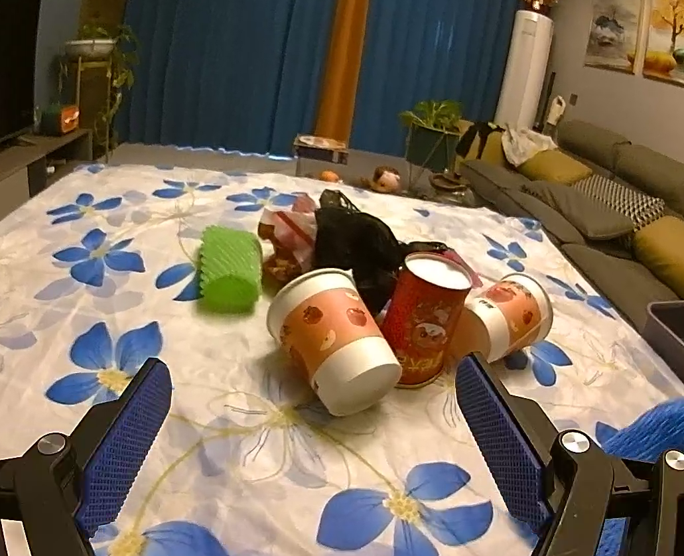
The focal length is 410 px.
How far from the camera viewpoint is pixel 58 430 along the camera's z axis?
0.182 m

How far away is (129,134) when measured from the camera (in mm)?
2837

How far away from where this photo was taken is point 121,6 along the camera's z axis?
7.366ft

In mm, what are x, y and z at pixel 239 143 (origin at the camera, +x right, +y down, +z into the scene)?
(-807, -1069, 3027)

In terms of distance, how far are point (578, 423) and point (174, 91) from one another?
10.782 feet

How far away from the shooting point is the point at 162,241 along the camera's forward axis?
398 millimetres

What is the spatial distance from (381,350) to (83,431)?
18.4cm

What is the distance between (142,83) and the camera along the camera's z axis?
104.24 inches

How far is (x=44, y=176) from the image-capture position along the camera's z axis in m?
1.394

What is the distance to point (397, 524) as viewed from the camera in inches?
7.38

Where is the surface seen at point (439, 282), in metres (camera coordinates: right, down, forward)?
(0.064, 0.003, 0.263)

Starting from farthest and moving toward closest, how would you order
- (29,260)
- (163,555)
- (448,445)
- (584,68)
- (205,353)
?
(584,68) > (29,260) > (205,353) > (448,445) > (163,555)

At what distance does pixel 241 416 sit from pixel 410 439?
107mm

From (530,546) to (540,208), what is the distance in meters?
1.917

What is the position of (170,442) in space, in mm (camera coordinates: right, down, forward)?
(-95, 95, 202)

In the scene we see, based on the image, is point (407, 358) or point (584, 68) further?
point (584, 68)

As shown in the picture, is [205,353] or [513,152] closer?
[205,353]

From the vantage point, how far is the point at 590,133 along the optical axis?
2.250m

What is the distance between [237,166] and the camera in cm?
271.3

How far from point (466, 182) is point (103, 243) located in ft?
2.982

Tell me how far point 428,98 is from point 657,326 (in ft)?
10.081

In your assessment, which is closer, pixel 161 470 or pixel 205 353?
pixel 161 470

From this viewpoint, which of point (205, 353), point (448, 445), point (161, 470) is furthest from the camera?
point (205, 353)
